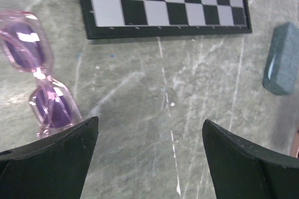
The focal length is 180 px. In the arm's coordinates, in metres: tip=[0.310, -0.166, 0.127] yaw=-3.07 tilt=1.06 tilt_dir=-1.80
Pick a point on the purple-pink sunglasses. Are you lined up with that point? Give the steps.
Purple-pink sunglasses: pixel (39, 70)
Going straight down, the gripper lands at: (114, 119)
Gap right in the picture ≈ -0.091 m
Gap up in the picture ≈ 0.056 m
Picture right, in the arm's axes = (cos(yaw), sin(yaw)) = (cos(-3.07), sin(-3.07)) = (-0.997, -0.072)
Picture up, in the arm's axes = (-sin(yaw), cos(yaw)) = (0.072, -0.997)
Move = gap right · picture right + gap up · picture up = -0.091 · (-0.997, -0.072) + 0.056 · (0.072, -0.997) = (0.095, -0.049) m
New position = tip + move = (0.310, -0.166) + (0.095, -0.049) = (0.405, -0.215) m
Length of the move = √(0.095² + (-0.049)²) = 0.107 m
Lined up (within 0.02 m)? 0.107 ≥ 0.02, so no
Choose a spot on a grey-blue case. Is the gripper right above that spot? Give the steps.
Grey-blue case: pixel (282, 58)
Going straight down, the gripper lands at: (114, 119)
Gap right in the picture ≈ 0.347 m
Gap up in the picture ≈ 0.133 m
Picture right, in the arm's axes = (cos(yaw), sin(yaw)) = (cos(-3.07), sin(-3.07)) = (-0.997, -0.072)
Picture up, in the arm's axes = (-sin(yaw), cos(yaw)) = (0.072, -0.997)
Move = gap right · picture right + gap up · picture up = 0.347 · (-0.997, -0.072) + 0.133 · (0.072, -0.997) = (-0.336, -0.158) m
New position = tip + move = (0.310, -0.166) + (-0.336, -0.158) = (-0.026, -0.324) m
Length of the move = √((-0.336)² + (-0.158)²) = 0.371 m
Lined up (within 0.02 m)? 0.371 ≥ 0.02, so no
